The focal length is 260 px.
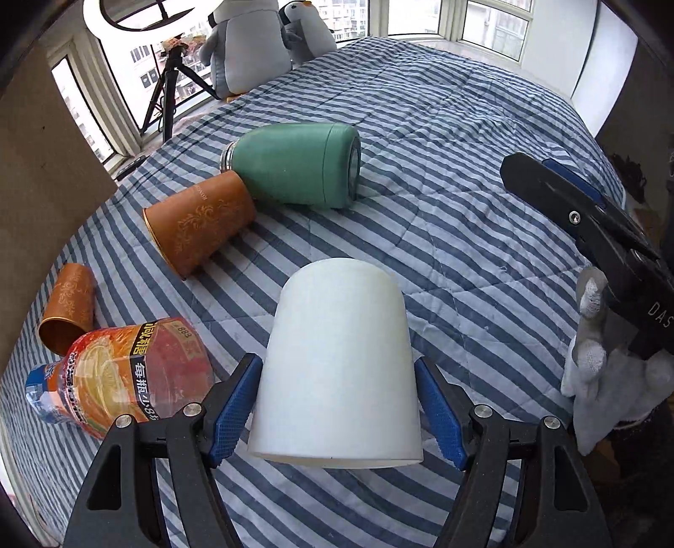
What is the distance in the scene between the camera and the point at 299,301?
111 mm

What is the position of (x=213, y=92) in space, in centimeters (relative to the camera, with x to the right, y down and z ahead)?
(-26.2, -40.9, 38.1)

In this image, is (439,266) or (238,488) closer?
(238,488)

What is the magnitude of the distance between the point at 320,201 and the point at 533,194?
163 mm

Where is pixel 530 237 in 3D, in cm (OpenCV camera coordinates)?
(19.9, -5.3, 21.2)

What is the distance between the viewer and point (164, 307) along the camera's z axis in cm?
19.4

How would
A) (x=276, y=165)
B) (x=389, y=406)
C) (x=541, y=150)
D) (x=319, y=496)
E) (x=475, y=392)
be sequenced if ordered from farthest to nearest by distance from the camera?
1. (x=541, y=150)
2. (x=276, y=165)
3. (x=475, y=392)
4. (x=319, y=496)
5. (x=389, y=406)

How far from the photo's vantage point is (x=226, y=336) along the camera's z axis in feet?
0.596

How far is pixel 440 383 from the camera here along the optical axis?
0.090 metres

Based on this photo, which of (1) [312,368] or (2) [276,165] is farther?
(2) [276,165]

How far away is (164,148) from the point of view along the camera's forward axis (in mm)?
307

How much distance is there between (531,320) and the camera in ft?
0.571

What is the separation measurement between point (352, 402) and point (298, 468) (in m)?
0.100

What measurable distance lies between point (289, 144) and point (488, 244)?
0.194m

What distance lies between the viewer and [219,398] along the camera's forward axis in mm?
80

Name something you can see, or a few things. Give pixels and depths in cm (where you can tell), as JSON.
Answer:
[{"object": "smaller orange cup", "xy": [69, 306]}, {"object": "striped bed cover", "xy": [463, 236], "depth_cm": 21.1}, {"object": "juice bottle", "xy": [123, 375], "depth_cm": 9.3}, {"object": "white cup", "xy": [339, 362], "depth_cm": 9.2}, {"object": "green flask", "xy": [294, 169], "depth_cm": 18.5}, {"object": "large orange cup", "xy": [202, 223], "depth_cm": 17.5}]

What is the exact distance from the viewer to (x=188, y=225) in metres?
0.168

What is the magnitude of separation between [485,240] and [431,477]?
0.203m
